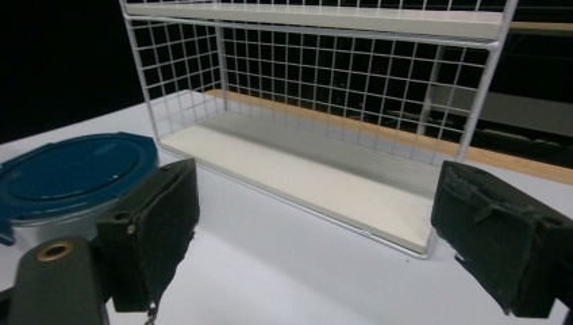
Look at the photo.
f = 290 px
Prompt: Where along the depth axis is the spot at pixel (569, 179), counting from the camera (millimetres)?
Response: 391 millimeters

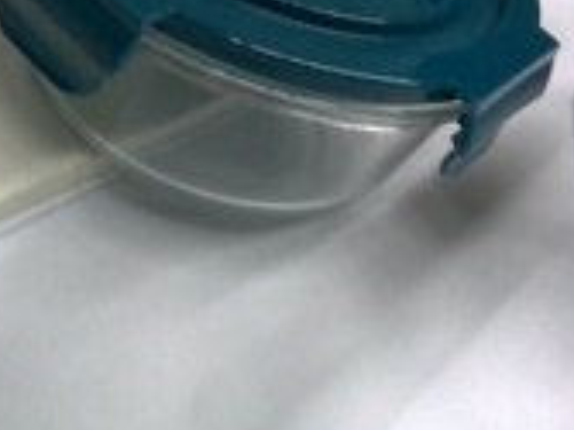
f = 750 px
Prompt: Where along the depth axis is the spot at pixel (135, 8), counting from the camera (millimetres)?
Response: 164 millimeters

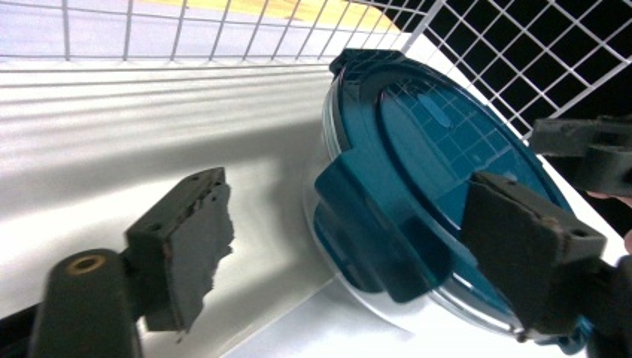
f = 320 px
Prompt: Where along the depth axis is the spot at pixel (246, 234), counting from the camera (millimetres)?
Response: 151 millimeters

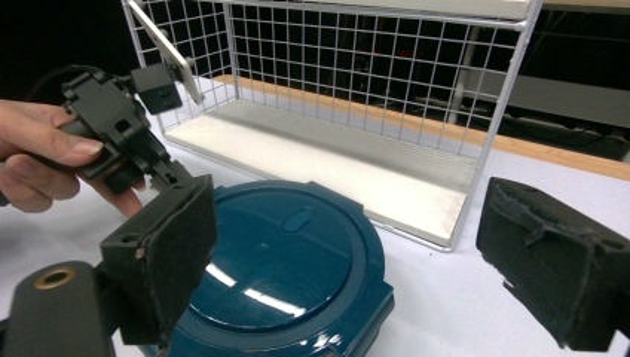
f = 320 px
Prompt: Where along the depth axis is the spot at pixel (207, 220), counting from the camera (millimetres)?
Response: 89 millimeters

